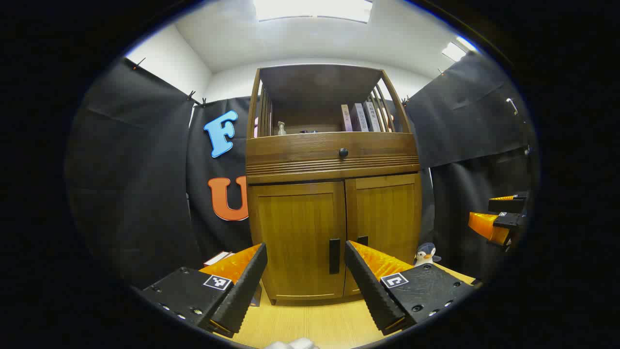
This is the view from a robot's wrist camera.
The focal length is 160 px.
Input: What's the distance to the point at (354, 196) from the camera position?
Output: Maybe 0.406 metres.
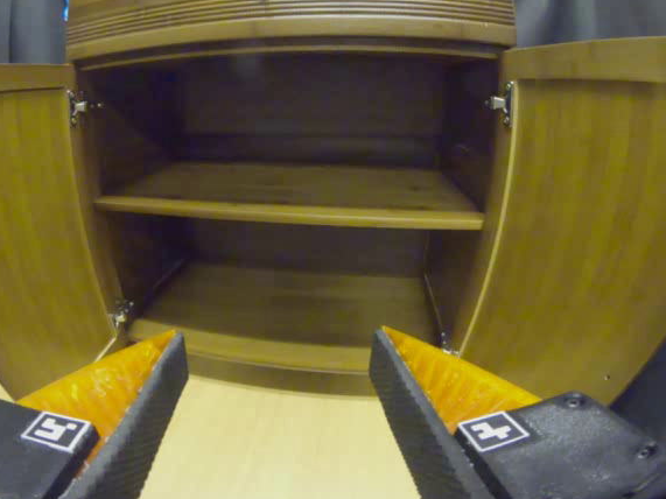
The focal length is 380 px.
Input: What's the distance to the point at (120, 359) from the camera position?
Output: Maybe 0.118 metres.
